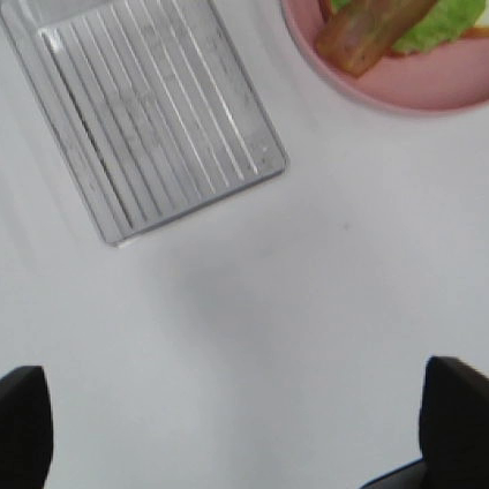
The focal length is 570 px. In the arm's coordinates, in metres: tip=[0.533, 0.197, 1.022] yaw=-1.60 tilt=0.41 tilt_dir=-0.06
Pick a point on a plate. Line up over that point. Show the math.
Plate: pixel (467, 74)
Going straight down, the gripper lands at: (218, 315)
Offset right in the image ≈ 0.178 m
Offset up in the image ≈ 0.178 m
Image right, in the arm's axes = (cos(yaw), sin(yaw)) = (cos(-1.60), sin(-1.60)) = (-0.029, -1.000)
Image up, in the arm's axes = (-sin(yaw), cos(yaw)) = (1.000, -0.029)
Move = offset right · image right + offset up · image up = 0.178 · (-0.029, -1.000) + 0.178 · (1.000, -0.029) = (0.173, -0.183) m
Goal = tip + move = (0.533, 0.197) + (0.173, -0.183) = (0.706, 0.014) m
Distance to move = √(0.173² + (-0.183)²) = 0.252 m
Already lined up (within 0.02 m)? 0.252 ≥ 0.02, so no
